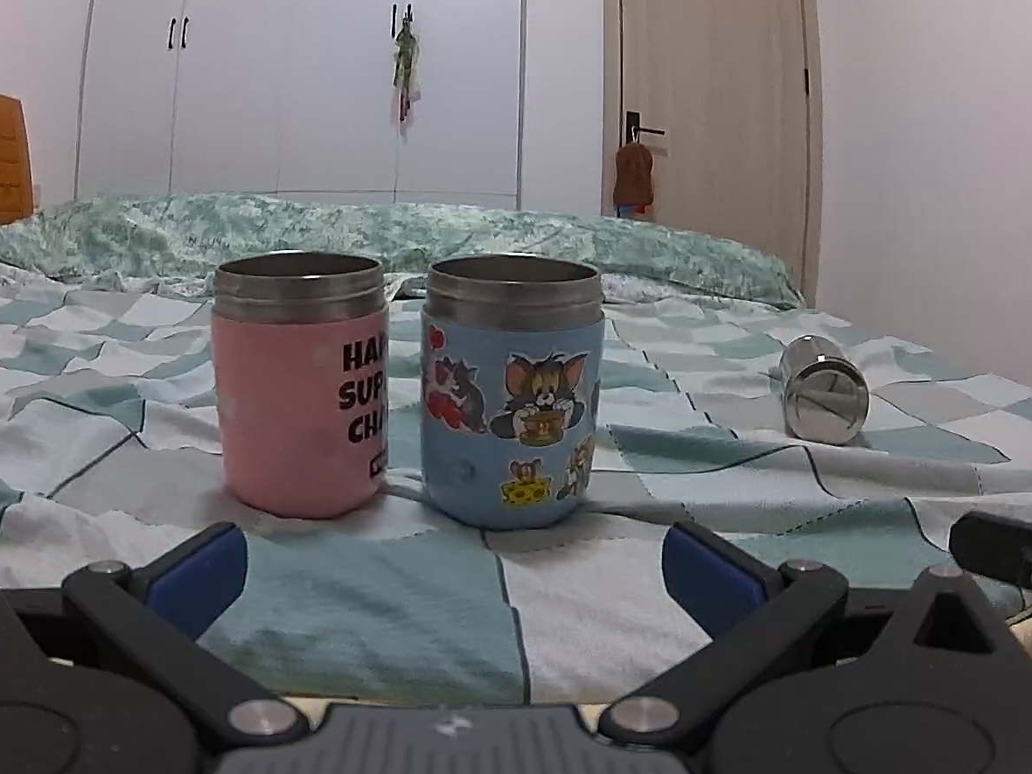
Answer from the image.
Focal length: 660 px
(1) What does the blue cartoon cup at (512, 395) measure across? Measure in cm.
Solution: 8cm
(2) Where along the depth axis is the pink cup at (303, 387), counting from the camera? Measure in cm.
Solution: 26cm
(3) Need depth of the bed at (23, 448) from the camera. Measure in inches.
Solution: 12in
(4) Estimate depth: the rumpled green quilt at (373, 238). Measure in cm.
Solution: 116cm
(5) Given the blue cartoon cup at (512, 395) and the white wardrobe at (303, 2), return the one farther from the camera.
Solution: The white wardrobe
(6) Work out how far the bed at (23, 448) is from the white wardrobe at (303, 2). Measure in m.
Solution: 2.29m
